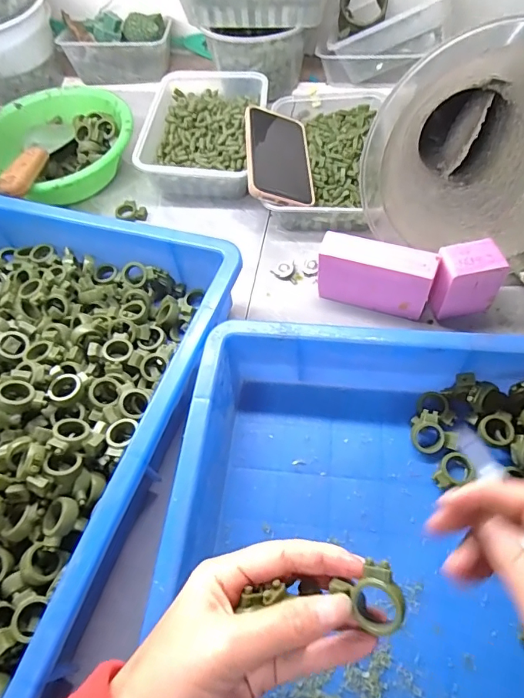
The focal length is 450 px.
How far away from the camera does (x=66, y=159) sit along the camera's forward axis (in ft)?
2.002

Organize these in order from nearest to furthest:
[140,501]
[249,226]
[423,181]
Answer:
1. [140,501]
2. [423,181]
3. [249,226]

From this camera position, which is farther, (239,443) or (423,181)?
(423,181)

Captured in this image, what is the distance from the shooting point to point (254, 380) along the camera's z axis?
42.9cm

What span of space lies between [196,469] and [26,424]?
153 millimetres

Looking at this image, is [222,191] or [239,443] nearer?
[239,443]

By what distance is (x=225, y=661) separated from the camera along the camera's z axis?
20.6 centimetres

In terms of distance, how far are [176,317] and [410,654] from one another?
0.341 m

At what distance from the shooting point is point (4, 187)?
0.494 m

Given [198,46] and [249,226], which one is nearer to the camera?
[249,226]

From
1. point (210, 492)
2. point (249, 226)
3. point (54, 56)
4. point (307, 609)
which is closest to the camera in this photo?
point (307, 609)

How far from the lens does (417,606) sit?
324 mm

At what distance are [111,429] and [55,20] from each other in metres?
0.697

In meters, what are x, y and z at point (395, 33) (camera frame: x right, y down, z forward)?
(0.181, -0.428, 0.609)

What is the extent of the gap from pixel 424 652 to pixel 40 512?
287mm

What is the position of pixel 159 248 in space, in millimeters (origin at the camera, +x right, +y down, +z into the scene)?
(-99, -97, 438)

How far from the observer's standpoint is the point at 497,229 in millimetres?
466

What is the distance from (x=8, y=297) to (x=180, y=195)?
23.9 centimetres

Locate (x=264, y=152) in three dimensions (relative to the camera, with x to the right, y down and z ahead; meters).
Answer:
(0.003, -0.230, 0.527)

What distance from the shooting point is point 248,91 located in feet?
2.082

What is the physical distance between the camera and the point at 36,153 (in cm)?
54.5

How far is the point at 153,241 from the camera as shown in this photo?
1.428ft

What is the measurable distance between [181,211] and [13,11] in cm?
36.2
